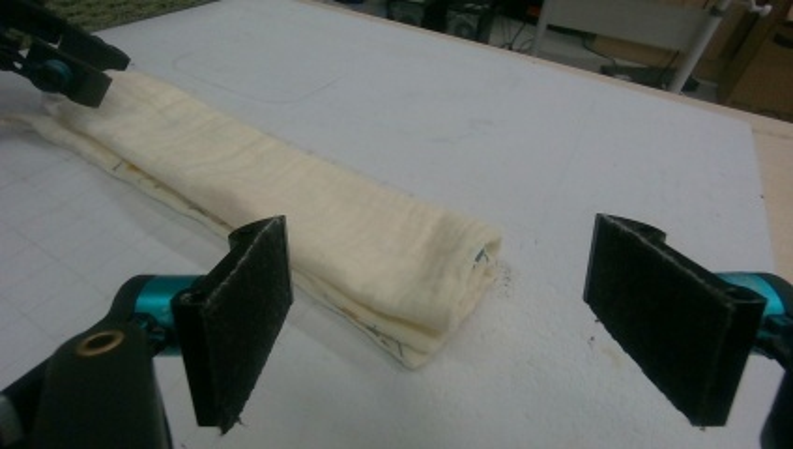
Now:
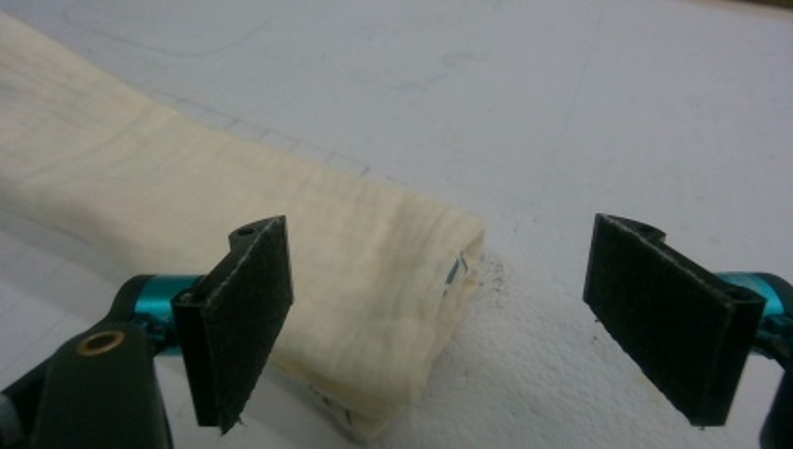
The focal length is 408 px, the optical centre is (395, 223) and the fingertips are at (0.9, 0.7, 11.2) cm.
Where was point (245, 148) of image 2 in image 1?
[330, 169]
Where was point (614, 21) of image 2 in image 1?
[603, 107]
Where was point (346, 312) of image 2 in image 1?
[401, 279]
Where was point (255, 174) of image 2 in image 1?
[337, 187]
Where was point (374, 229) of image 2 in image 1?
[423, 231]
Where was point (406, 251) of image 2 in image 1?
[446, 244]
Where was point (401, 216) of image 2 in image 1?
[442, 224]
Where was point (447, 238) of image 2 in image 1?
[477, 235]
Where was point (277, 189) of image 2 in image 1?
[353, 198]
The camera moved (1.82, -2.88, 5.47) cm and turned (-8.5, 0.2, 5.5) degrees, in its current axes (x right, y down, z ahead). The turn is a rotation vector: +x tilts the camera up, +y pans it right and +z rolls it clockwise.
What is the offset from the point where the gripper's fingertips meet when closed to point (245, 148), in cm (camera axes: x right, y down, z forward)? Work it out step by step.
Match in image 1: (330, 169)
Lens distortion: small
With the camera's turn undone = (330, 169) rotated by (8.5, -0.2, -5.5) degrees = (319, 113)
Disparity in x = 319 - 245 = 74 px
Pixels from centre = 319 - 395 = -76 px
Depth = (focal length · move right - pixels from centre · move ahead) / disparity = (408 · 1.82 - (-76) · 5.47) / 74 = (742.56 - (-415.72)) / 74 = 1158.28 / 74 = 15.7 cm
Right of the camera = (x - centre x) · depth / focal length = (245 - 395) · 15.7 / 408 = -5.8 cm
Down from the camera = (y - centre y) · depth / focal length = (148 - 223) · 15.7 / 408 = -2.9 cm
From the fingertips = (right, down, depth) - fingertips = (-5.8, -2.9, 15.7) - (0.9, 0.7, 11.2) = (-6.7, -3.6, 4.5) cm
Between the fingers? no
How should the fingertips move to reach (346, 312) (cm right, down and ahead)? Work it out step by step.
Match in image 1: (401, 279)
Lens distortion: small
With the camera's turn undone = (401, 279) rotated by (8.5, -0.2, -5.5) degrees = (402, 217)
Disparity in y = 217 - 312 = -95 px
Pixels from centre = 217 - 223 = -6 px
Depth = (focal length · move down - pixels from centre · move ahead) / disparity = (408 · (-2.88) - (-6) · 5.47) / (-95) = (-1175.04 - (-32.82)) / (-95) = -1142.22 / (-95) = 12.0 cm
Right of the camera = (x - centre x) · depth / focal length = (346 - 395) · 12.0 / 408 = -1.4 cm
Down from the camera = (y - centre y) · depth / focal length = (312 - 223) · 12.0 / 408 = 2.6 cm
From the fingertips = (right, down, depth) - fingertips = (-1.4, 2.6, 12.0) - (0.9, 0.7, 11.2) = (-2.3, 1.9, 0.8) cm
Between the fingers? no
